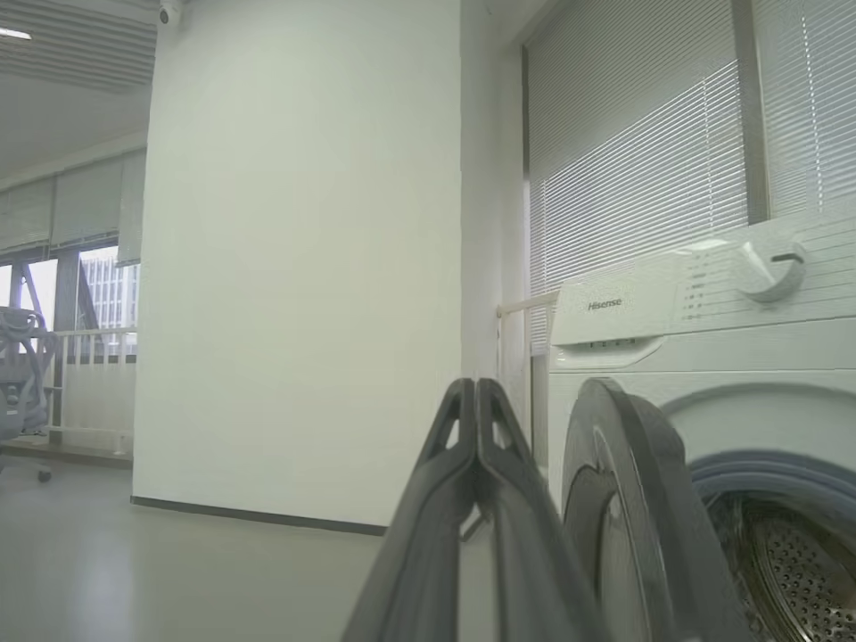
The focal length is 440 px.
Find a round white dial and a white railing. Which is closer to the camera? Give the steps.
Round white dial: pixel (767, 257), depth ≈ 35.7 cm
White railing: pixel (89, 380), depth ≈ 318.2 cm
Compare the depths: 35.7 < 318.2
Answer: round white dial
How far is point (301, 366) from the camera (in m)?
2.152
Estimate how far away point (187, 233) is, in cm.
240.5
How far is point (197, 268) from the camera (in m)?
2.369
